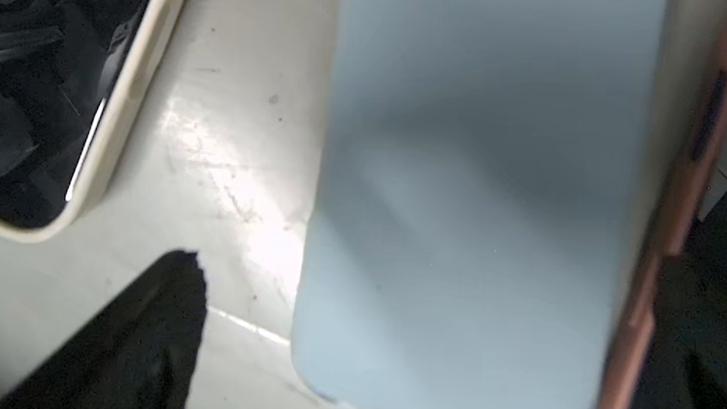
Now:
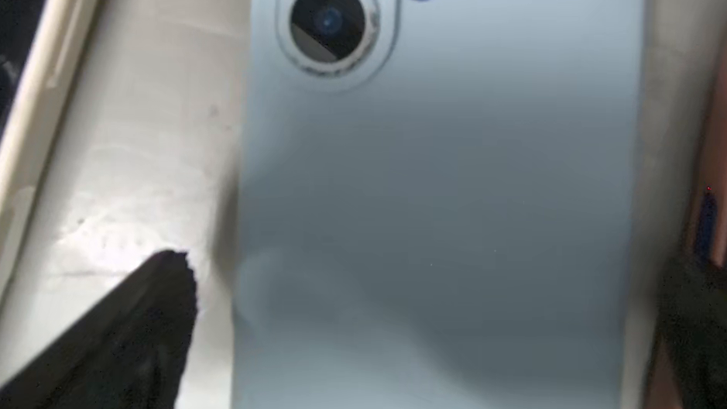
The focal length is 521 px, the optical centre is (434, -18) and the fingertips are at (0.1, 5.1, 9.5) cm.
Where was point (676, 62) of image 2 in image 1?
out of view
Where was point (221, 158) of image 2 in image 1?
out of view
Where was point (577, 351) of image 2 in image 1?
[595, 197]
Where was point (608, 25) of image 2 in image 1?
out of view
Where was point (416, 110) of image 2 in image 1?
out of view
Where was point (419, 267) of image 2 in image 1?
[476, 94]
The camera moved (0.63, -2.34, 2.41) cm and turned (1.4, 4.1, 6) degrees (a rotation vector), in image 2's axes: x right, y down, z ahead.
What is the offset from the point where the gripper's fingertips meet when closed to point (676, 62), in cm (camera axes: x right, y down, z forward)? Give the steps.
Same point in image 1: out of view, so can't triangulate
Depth ≈ 10.7 cm
Right of the camera = (x - centre x) · depth / focal length = (676 - 434) · 10.7 / 521 = 5.0 cm
Down from the camera = (y - centre y) · depth / focal length = (62 - (-18)) · 10.7 / 521 = 1.6 cm
From the fingertips = (right, down, depth) - fingertips = (5.0, 1.6, 10.7) - (0.1, 5.1, 9.5) = (4.9, -3.5, 1.2) cm
Between the fingers? no
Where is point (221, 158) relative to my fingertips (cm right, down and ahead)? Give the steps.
Same point in image 1: out of view, so can't triangulate
Depth ≈ 10.4 cm
Right of the camera ≈ -4.2 cm
Down from the camera ≈ 3.3 cm
From the fingertips = (right, down, depth) - fingertips = (-4.2, 3.3, 10.4) - (0.1, 5.1, 9.5) = (-4.3, -1.8, 0.9) cm
Between the fingers? no
